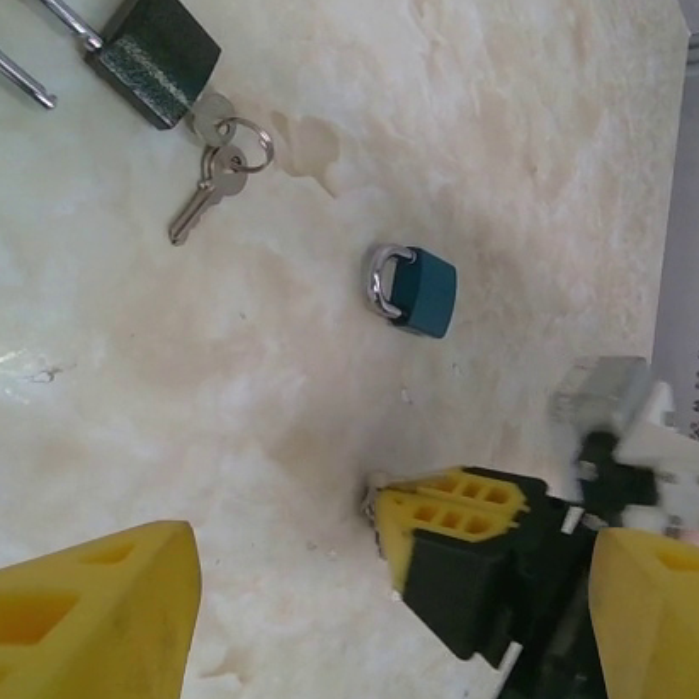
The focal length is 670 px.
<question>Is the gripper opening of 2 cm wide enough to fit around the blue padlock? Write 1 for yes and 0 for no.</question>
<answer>0</answer>
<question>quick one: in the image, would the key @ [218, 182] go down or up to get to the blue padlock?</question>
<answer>down</answer>
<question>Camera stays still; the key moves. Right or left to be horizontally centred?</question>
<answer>right</answer>
